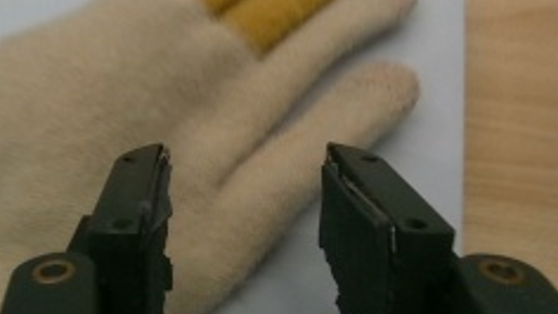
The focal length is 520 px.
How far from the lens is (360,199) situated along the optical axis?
8.5 centimetres

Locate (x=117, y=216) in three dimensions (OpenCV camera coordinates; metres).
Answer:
(-0.023, 0.009, 0.072)

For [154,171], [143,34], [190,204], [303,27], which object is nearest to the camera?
[154,171]

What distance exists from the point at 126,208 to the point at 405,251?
0.040 metres

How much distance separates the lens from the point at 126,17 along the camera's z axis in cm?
13.6

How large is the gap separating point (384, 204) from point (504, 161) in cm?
10.1

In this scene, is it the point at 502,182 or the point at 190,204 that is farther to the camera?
the point at 502,182

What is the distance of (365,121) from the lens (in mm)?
139

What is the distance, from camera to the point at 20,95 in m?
0.123

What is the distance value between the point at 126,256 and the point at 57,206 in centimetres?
5.0

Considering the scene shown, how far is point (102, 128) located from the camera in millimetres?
127

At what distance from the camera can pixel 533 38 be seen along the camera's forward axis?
19.2 cm

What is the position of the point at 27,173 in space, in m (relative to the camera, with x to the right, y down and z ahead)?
(-0.062, 0.004, 0.120)

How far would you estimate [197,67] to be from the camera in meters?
0.139

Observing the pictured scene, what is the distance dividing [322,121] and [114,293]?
0.083 m

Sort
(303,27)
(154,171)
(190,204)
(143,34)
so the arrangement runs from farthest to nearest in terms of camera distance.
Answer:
(303,27)
(143,34)
(190,204)
(154,171)

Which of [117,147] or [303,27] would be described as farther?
[303,27]

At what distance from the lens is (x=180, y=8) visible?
0.141 metres

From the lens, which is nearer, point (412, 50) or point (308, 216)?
point (308, 216)

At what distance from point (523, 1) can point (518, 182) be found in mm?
77

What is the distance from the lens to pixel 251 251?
0.420ft

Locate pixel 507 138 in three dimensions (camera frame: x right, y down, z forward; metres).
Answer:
(0.069, -0.006, 0.170)
